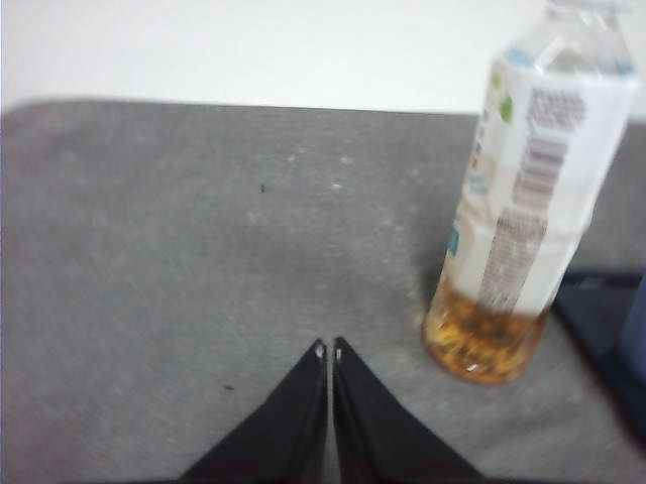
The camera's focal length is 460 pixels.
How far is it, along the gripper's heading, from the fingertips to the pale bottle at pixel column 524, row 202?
3.7 in.
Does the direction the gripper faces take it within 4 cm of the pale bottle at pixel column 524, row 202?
Nope.
